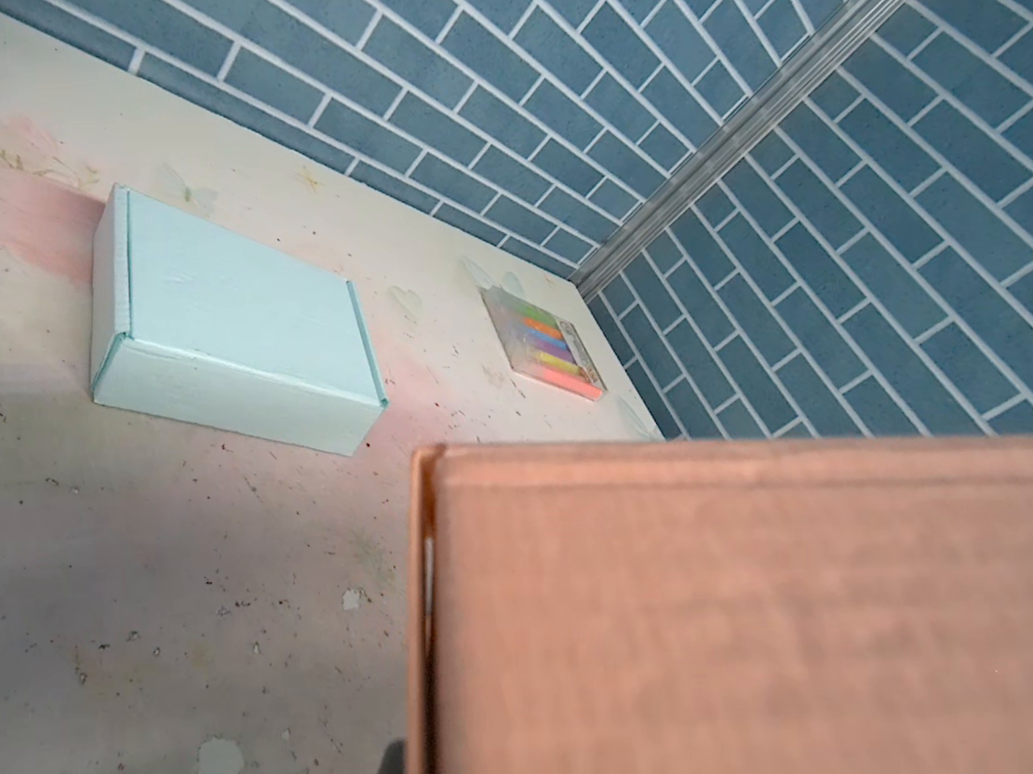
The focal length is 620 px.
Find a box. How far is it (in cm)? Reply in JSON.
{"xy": [233, 343], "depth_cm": 32.0}
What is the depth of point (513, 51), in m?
0.627
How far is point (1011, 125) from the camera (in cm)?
62.7
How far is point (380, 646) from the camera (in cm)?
32.6
